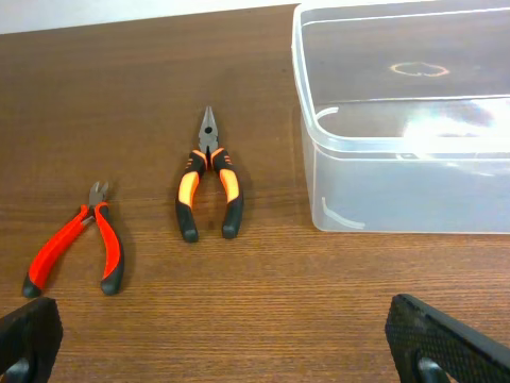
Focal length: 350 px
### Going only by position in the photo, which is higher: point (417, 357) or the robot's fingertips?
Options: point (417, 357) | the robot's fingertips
the robot's fingertips

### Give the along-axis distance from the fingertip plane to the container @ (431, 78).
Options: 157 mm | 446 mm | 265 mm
265 mm

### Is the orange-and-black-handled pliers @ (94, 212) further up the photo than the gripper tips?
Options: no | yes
yes

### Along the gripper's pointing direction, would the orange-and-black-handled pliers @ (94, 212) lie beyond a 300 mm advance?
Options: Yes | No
No

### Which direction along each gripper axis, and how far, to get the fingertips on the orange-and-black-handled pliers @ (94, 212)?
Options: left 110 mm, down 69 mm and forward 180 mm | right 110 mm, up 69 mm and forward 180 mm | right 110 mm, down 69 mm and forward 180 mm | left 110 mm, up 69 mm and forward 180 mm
left 110 mm, down 69 mm and forward 180 mm

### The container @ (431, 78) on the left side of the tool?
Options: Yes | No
No

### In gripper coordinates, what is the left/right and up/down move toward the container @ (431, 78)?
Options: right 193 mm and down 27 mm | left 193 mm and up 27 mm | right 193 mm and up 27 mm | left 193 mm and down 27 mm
right 193 mm and up 27 mm

